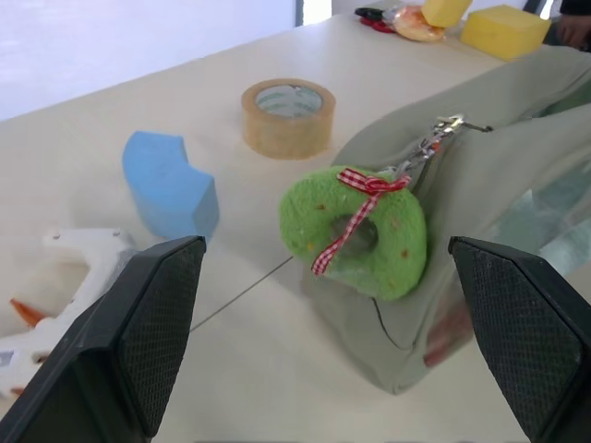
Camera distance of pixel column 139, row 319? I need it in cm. 6.4cm
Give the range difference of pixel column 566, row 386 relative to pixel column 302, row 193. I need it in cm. -10.6cm
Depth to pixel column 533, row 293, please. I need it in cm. 6.9cm
